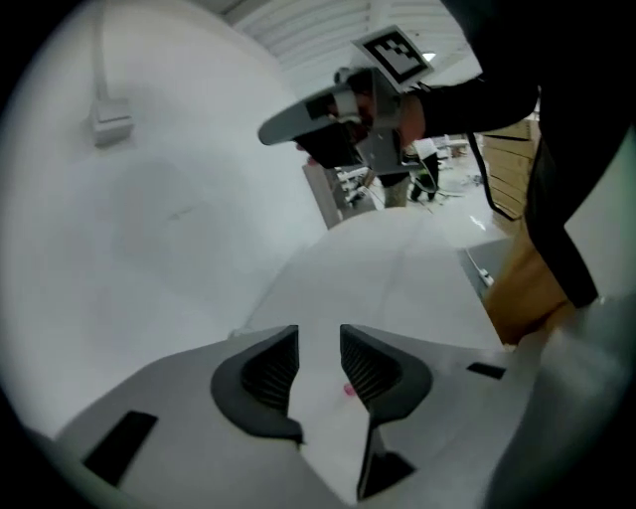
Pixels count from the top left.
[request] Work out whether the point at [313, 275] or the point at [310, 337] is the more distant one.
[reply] In terms of distance to the camera, between the point at [313, 275] and the point at [310, 337] the larger belongs to the point at [313, 275].
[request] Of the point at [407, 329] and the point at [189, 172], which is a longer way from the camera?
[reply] Of the two, the point at [407, 329] and the point at [189, 172], the farther is the point at [189, 172].
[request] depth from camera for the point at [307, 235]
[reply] The range from the camera to the point at [307, 235] is 34.1 inches.
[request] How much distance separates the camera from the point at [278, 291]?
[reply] In camera coordinates, the point at [278, 291] has a depth of 16.6 inches.
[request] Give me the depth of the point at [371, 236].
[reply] The camera is separated from the point at [371, 236] by 18.2 inches.
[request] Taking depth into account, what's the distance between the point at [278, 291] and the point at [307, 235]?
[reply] The distance from the point at [278, 291] to the point at [307, 235] is 19.6 inches.
